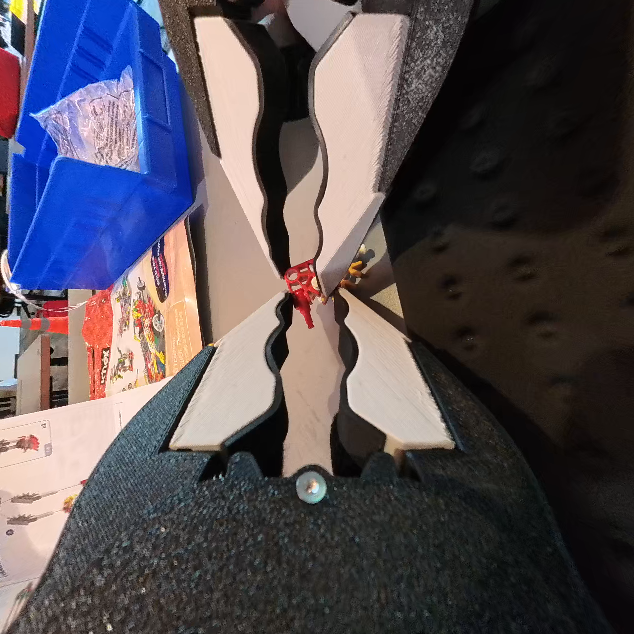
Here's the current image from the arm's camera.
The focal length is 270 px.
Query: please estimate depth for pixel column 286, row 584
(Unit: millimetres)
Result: 40 mm.
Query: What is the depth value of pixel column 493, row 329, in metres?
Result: 0.102 m.
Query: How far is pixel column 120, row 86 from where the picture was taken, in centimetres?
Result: 27.2 cm.
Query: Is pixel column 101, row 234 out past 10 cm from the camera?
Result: Yep.
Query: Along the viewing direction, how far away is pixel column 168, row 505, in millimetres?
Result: 49 mm.
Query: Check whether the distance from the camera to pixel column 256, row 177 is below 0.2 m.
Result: Yep.
